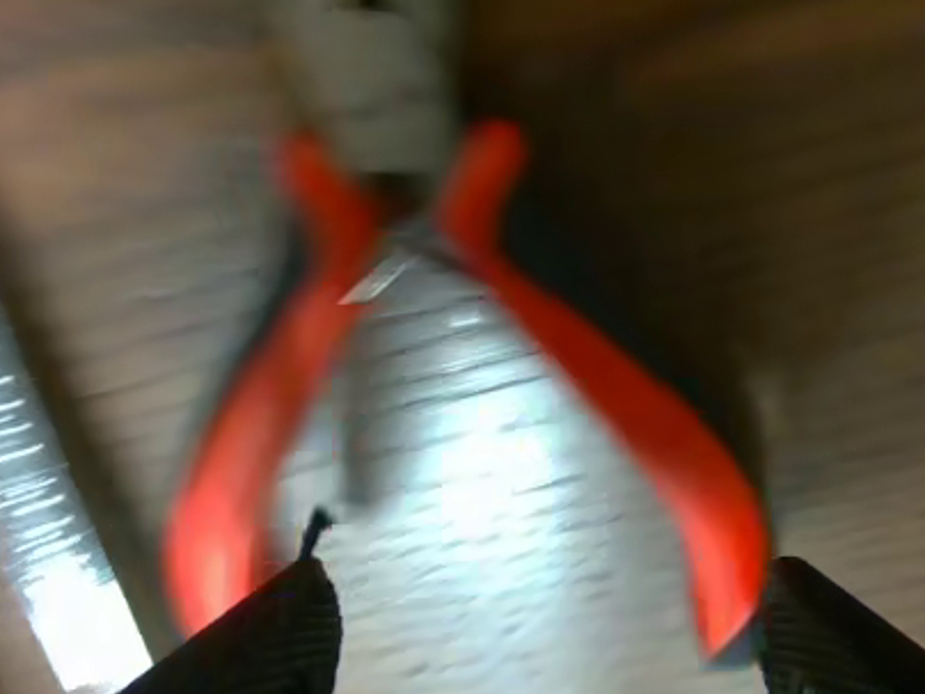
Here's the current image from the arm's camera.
Where does the pliers seen at [607, 418] sit relative to the end effector, in its frame, along all three axes in m? 0.007m to the right / 0.029m up / 0.002m forward
